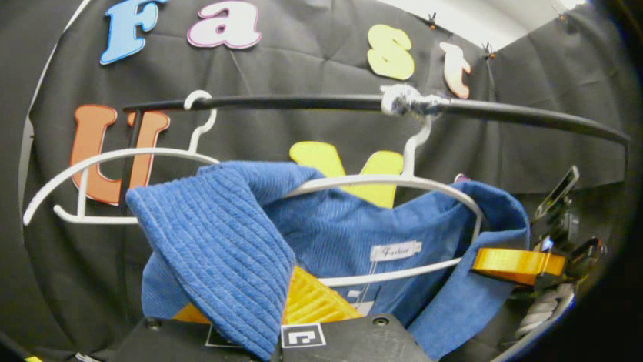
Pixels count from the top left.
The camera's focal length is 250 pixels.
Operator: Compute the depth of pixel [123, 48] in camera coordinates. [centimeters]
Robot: Looks like 43.3 centimeters.
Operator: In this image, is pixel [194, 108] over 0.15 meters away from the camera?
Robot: yes
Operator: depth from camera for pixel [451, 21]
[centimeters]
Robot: Approximately 78.3 centimeters.
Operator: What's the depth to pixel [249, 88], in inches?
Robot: Depth: 22.3 inches.
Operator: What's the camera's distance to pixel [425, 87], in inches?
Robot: 27.4 inches, roughly.
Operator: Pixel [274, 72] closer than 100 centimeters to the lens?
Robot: yes
